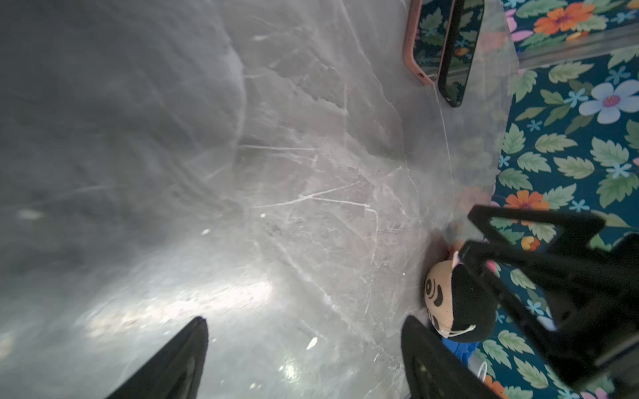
What distance separates pixel column 330, row 212 from pixel column 200, row 49? Use centimeters. 14.7cm
please estimate depth for pixel column 330, row 212
Use centimeters. 20.8cm
Let me know the depth of pixel column 303, row 201. Use centimeters. 18.5cm
Relative to the camera, is pixel column 340, row 159 nearer than pixel column 439, row 39? Answer yes or no. yes
